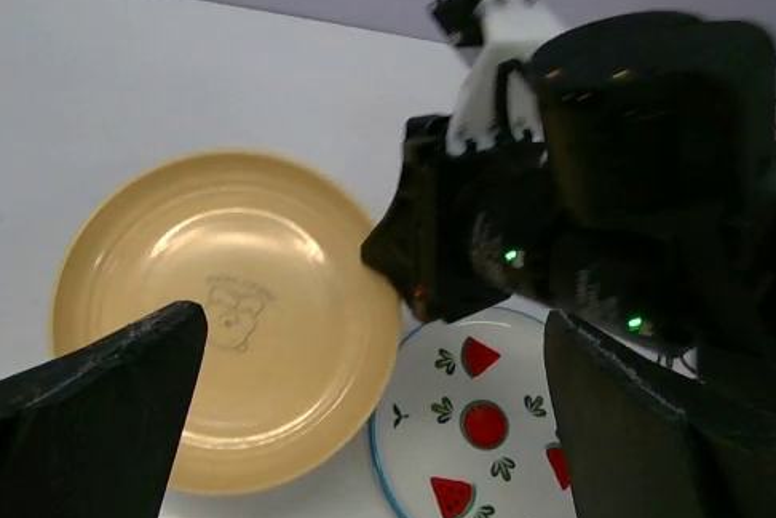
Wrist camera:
**Question:** I need the distance between the fingertips and the yellow plate at pixel (245, 235). Answer in a sentence.
**Answer:** The yellow plate at pixel (245, 235) sits 0.267 meters from the gripper's fingertips.

